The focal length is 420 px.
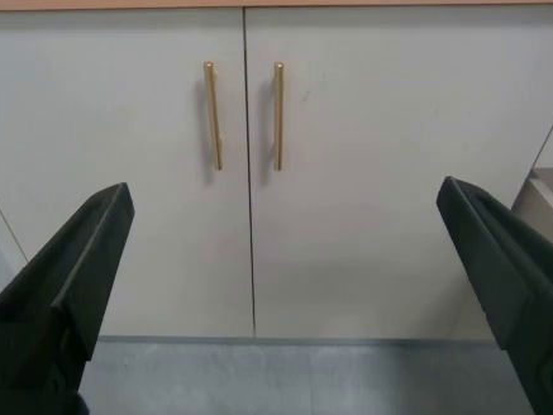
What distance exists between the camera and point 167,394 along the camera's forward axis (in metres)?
0.803

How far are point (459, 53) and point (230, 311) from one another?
1.765 feet

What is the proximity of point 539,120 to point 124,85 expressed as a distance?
49.6 cm

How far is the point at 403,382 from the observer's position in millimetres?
845

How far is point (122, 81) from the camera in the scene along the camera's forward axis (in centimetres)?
45.0

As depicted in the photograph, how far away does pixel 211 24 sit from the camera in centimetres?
41.5

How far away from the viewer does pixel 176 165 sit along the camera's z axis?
1.720ft

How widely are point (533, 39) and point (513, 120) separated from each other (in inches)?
3.83

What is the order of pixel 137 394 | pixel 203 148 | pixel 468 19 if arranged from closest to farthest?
pixel 468 19 < pixel 203 148 < pixel 137 394

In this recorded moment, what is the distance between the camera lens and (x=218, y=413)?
786 millimetres

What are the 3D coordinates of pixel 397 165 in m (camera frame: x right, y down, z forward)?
(0.157, -0.055, 0.539)

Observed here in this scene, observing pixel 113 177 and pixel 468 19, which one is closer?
pixel 468 19

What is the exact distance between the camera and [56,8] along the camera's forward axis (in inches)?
15.56

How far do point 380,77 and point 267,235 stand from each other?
27.5cm

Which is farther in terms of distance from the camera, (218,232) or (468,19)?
(218,232)

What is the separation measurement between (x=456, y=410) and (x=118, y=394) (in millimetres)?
677

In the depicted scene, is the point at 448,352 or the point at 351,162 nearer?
the point at 351,162

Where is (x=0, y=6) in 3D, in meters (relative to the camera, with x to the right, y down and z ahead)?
(-0.280, -0.204, 0.394)

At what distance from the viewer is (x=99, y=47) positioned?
0.425m

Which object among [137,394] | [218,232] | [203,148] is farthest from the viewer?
[137,394]

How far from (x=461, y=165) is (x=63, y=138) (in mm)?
512

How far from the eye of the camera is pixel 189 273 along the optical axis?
66.4 cm

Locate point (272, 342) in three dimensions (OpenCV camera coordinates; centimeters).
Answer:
(-1.1, 29.6, 88.7)
